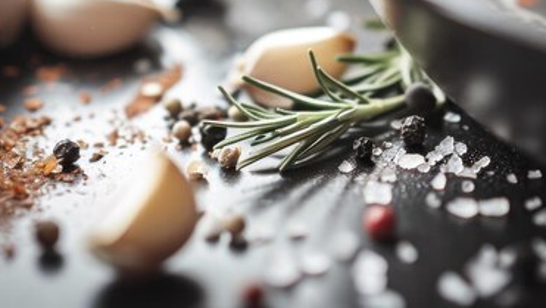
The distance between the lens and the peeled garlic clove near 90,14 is 294 mm.
